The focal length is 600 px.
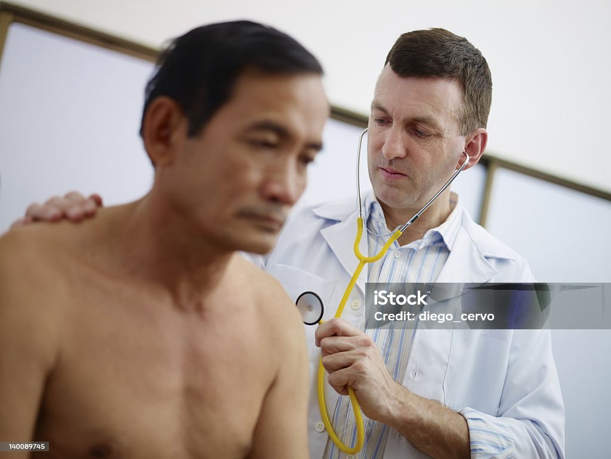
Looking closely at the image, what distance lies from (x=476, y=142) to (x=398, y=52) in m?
0.30

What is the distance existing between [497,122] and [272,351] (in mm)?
1739

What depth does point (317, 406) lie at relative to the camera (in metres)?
1.29

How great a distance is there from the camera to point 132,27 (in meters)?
1.79

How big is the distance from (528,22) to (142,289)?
6.92ft

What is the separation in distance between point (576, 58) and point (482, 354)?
1.55m

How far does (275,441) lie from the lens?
0.83 m

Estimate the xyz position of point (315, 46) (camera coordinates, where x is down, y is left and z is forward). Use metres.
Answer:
(-0.62, -0.04, 2.04)

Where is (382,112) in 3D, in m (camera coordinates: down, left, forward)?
(-0.27, -0.18, 1.38)

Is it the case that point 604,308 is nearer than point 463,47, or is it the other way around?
point 463,47

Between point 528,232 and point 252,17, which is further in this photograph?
point 528,232

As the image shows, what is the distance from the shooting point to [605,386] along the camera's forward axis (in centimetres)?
239

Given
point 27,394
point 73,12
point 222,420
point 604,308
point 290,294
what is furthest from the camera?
point 604,308

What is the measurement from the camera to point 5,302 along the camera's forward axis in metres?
0.64

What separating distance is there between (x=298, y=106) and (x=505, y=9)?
1.92m

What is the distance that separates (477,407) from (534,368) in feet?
0.52

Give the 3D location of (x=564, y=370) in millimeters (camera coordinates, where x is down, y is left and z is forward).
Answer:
(546, -1004, 2338)

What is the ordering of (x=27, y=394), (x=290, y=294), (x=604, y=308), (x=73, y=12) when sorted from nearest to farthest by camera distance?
1. (x=27, y=394)
2. (x=290, y=294)
3. (x=73, y=12)
4. (x=604, y=308)

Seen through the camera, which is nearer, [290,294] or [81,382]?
[81,382]

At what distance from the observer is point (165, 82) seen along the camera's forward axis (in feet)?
2.44

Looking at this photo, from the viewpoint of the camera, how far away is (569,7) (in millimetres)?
2393

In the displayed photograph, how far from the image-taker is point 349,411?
1302 millimetres

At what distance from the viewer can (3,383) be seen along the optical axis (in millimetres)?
624
